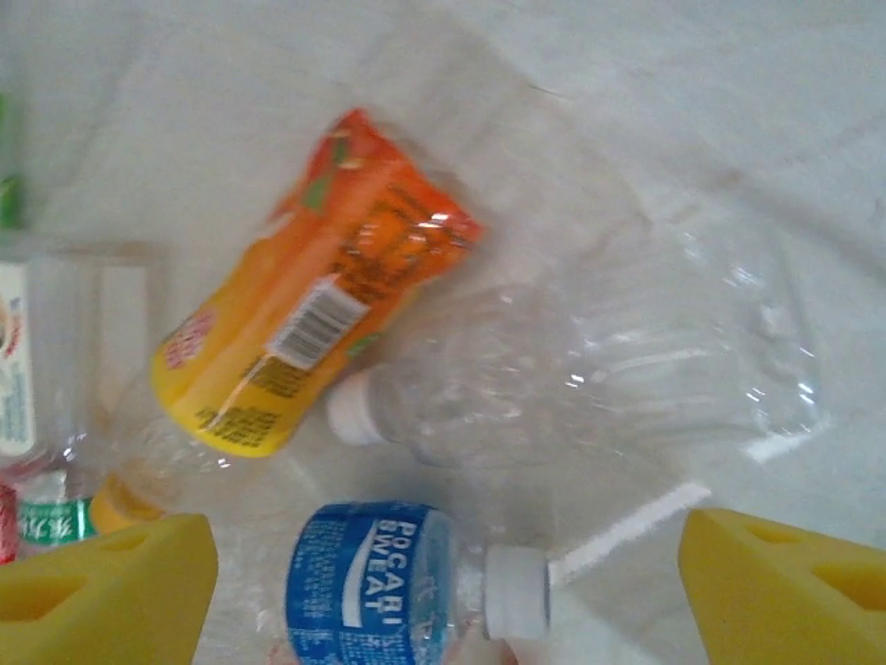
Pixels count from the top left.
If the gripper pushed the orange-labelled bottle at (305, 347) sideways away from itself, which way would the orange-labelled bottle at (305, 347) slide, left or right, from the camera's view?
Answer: left
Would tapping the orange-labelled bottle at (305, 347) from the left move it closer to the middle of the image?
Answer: yes
